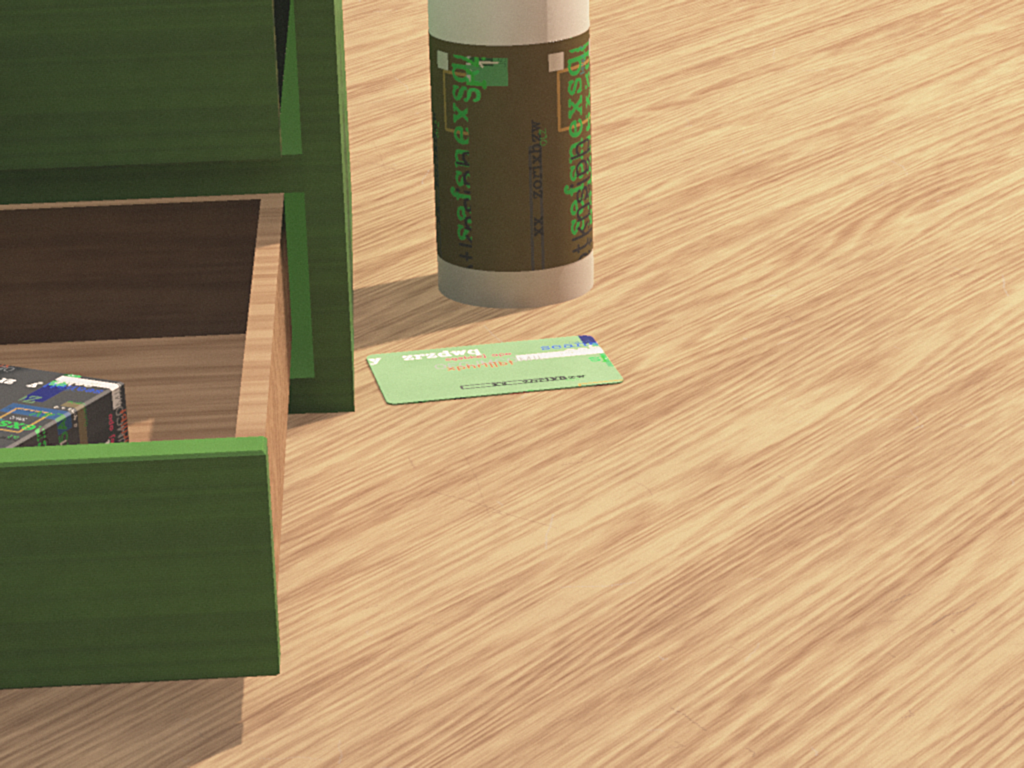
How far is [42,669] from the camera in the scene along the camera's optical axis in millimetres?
681

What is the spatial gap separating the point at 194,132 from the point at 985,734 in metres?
0.34

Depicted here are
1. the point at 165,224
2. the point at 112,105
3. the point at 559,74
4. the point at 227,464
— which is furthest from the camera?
the point at 559,74

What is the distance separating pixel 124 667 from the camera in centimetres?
68.2

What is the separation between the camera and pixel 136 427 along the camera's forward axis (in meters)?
0.86

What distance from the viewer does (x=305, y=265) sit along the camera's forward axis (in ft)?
3.39

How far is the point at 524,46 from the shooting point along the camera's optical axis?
3.221ft

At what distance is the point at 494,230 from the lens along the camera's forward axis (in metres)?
1.01

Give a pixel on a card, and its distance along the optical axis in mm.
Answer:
[492,370], 948 mm

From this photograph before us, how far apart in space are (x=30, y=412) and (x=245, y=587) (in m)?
0.15

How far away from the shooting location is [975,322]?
986 mm

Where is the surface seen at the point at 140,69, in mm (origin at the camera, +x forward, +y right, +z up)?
(856, -122, 103)

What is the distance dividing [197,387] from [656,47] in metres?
0.61

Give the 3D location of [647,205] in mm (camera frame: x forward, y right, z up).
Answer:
(1148, 60, 79)

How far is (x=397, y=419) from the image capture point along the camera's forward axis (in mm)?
905

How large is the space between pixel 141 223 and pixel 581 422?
0.17m

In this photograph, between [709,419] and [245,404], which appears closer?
[245,404]

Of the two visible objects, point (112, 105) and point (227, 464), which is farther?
point (112, 105)
